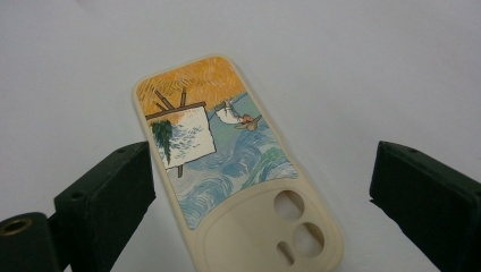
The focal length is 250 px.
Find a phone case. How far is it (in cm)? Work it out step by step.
Location: (233, 170)
Edge pixels: (170, 202), (289, 153)
Apparent size = √((289 − 170)² + (202 − 153)²) = 129 px
Real size ≈ 8.0 cm
Depth = focal length × real size / apparent size = 250 × 8.0 / 129 = 15.5 cm
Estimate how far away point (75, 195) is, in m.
0.06
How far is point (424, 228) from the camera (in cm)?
7.1
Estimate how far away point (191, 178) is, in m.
0.15
